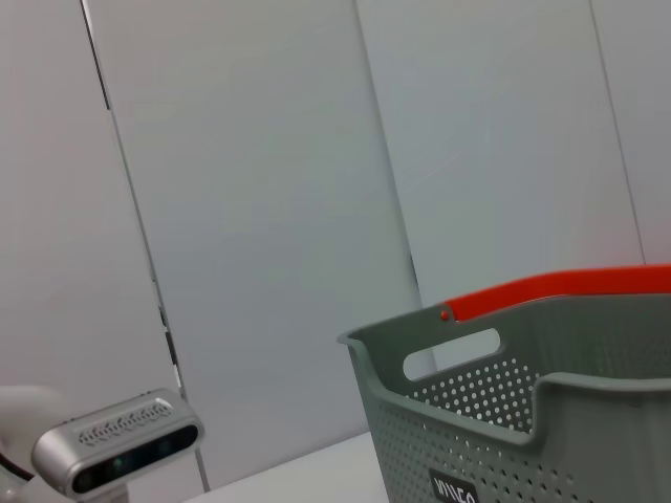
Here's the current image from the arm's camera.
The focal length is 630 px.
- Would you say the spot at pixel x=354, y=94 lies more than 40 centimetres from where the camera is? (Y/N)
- Y.
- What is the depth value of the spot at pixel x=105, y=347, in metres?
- Estimated at 0.810 metres.
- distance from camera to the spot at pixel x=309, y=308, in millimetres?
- About 904 millimetres.
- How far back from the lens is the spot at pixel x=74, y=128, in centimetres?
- I'd say 80.5 centimetres.
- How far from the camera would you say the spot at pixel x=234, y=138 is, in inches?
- It's about 34.4 inches away.
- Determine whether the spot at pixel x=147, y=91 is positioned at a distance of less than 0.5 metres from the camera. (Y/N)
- N.
